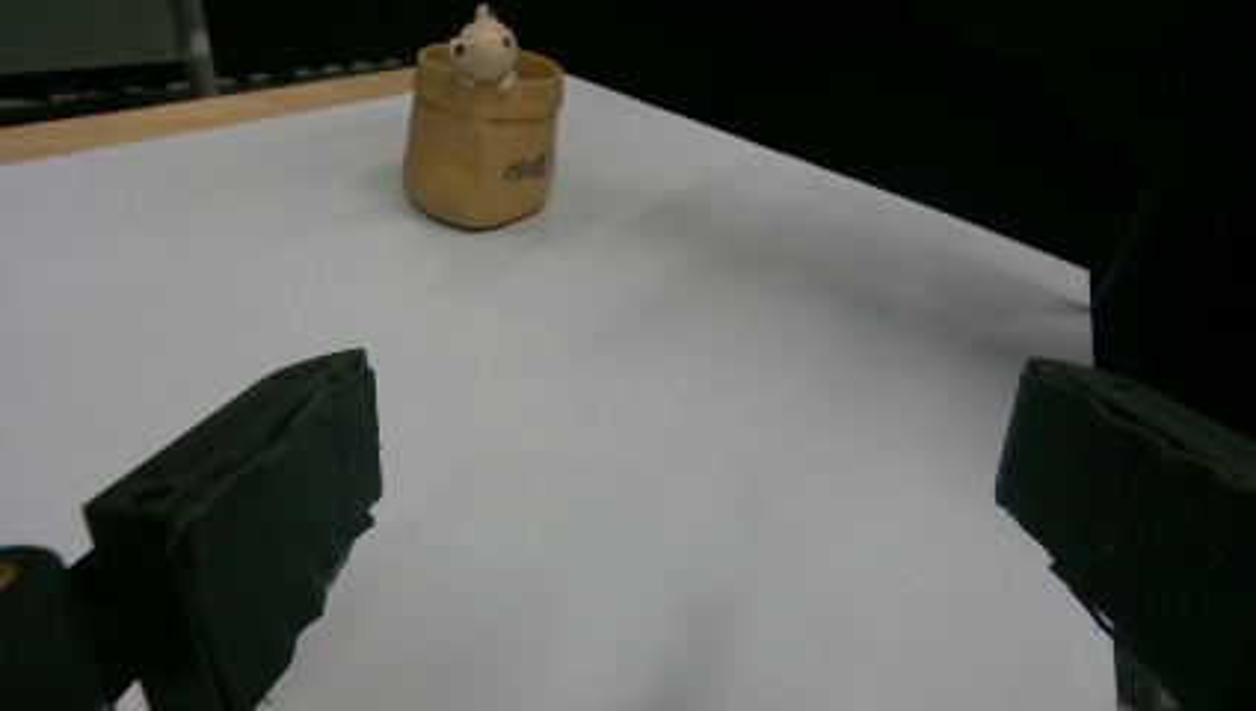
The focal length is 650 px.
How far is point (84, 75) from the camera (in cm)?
167.4
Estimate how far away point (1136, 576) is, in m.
0.07
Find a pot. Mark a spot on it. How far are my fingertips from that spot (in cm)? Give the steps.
Where the fingertips would meet: at (682, 398), depth ≈ 11.4 cm
Pot: at (484, 146), depth ≈ 31.9 cm
Forward = object depth - fingertip depth = 31.9 - 11.4 = 20.5 cm
Right of the fingertips ≈ -8.1 cm
Down from the fingertips ≈ -11.2 cm
Straight-line distance = sqrt(forward^2 + right^2 + down^2) = sqrt(20.5^2 + (-8.1)^2 + (-11.2)^2) = 24.7 cm
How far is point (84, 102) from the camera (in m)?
1.69
